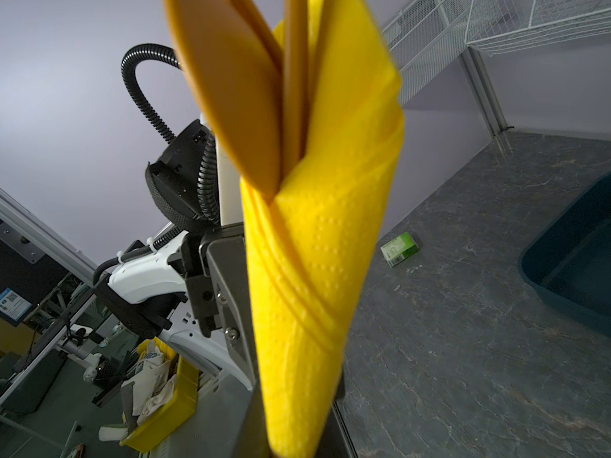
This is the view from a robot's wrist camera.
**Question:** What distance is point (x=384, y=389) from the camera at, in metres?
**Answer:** The camera is 0.550 metres from point (x=384, y=389).

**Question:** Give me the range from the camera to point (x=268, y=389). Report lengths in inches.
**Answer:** Point (x=268, y=389) sits about 2.6 inches away.

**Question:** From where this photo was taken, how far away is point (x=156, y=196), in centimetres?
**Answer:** Around 22.6 centimetres.

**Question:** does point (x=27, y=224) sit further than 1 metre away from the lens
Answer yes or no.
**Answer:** No

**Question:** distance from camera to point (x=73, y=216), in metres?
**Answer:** Close to 0.661 metres.

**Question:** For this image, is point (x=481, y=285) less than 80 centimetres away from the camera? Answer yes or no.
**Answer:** Yes

